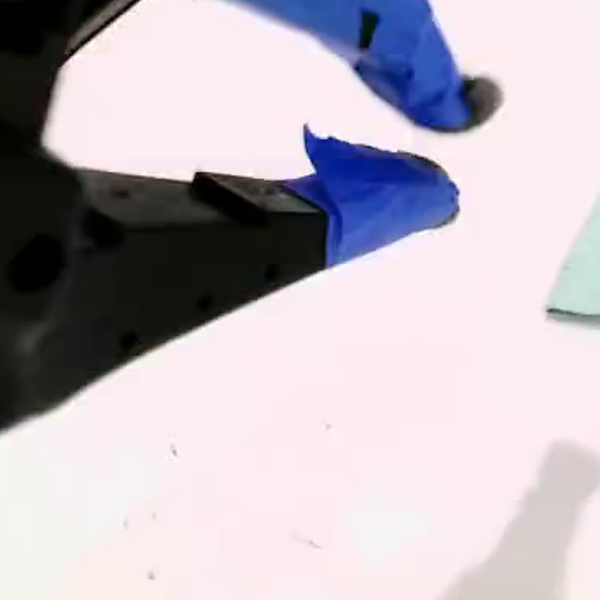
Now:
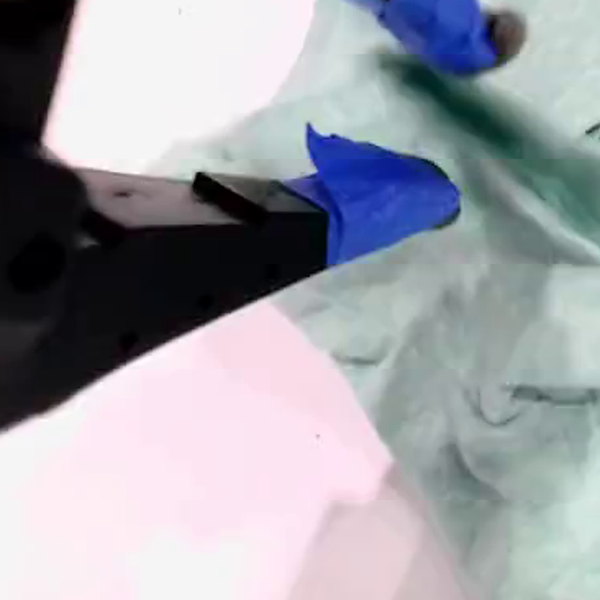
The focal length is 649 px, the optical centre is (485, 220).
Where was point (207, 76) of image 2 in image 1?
out of view
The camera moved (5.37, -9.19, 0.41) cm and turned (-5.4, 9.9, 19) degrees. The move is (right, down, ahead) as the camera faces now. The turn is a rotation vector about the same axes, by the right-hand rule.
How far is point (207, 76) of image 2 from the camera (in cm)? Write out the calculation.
Same point in image 1: out of view, so can't triangulate
Estimated depth ≈ 30.0 cm
